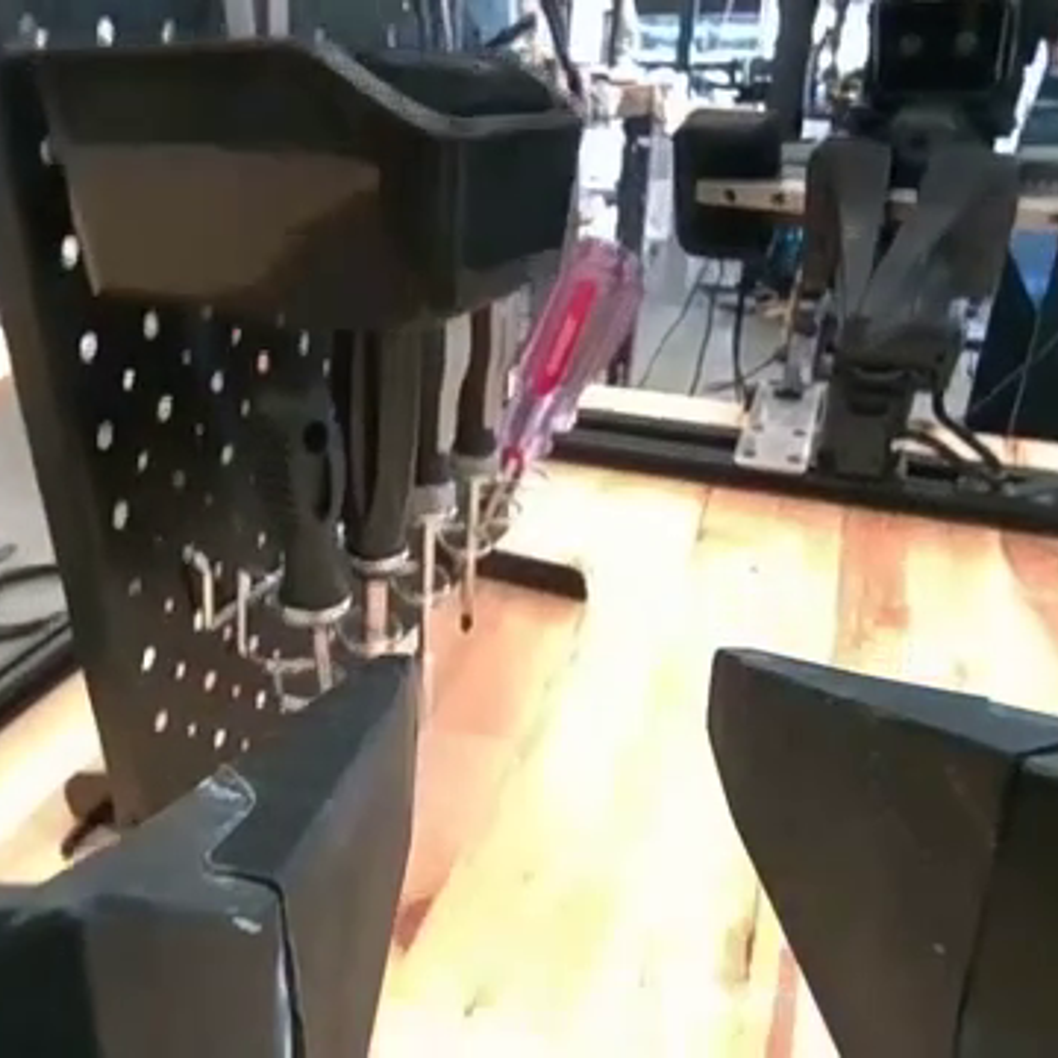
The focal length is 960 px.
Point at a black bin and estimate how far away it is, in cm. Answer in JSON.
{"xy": [318, 186], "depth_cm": 18.7}
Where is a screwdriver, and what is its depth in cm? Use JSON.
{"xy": [301, 439], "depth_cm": 26.8}
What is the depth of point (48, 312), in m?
0.244
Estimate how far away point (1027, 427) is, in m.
1.128
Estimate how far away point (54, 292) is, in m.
0.244
